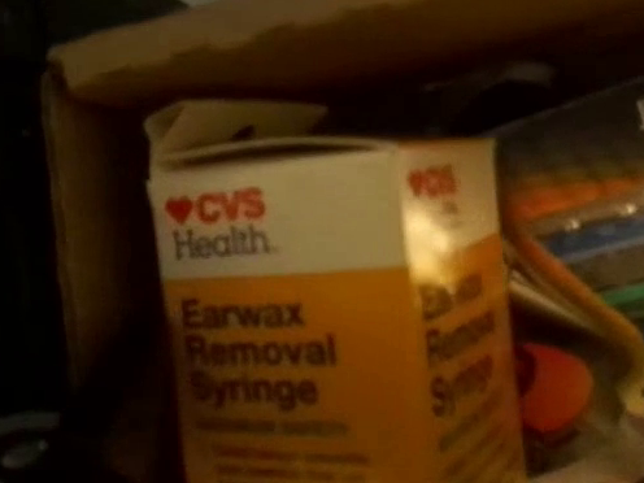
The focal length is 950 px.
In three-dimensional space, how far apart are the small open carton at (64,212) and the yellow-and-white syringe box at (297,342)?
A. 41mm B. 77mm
A
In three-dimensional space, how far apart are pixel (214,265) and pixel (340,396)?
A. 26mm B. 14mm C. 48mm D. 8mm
A
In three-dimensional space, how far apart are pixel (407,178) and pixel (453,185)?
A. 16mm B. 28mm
A
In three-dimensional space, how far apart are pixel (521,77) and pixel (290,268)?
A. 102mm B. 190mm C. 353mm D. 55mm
D
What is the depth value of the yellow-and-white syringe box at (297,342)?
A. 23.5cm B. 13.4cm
B
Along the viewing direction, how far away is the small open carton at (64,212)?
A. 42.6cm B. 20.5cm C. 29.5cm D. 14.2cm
D
